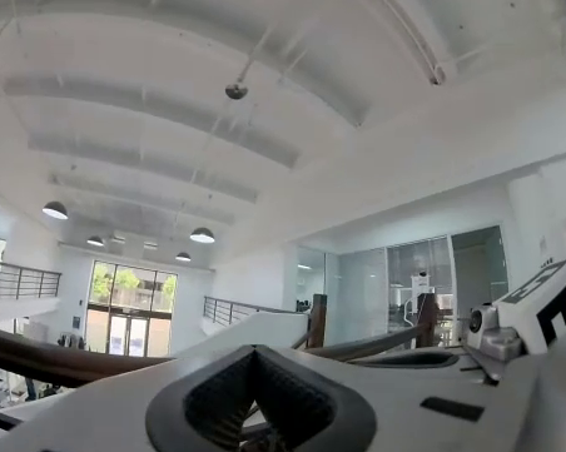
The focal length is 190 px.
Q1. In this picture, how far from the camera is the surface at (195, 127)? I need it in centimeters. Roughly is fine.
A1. 292

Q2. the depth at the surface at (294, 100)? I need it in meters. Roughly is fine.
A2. 2.69

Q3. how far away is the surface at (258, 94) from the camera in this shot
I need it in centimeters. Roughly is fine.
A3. 260

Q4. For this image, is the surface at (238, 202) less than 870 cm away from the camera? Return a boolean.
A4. true

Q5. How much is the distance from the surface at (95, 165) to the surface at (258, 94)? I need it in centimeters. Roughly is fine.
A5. 425

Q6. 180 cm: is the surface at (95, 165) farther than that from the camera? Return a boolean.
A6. true

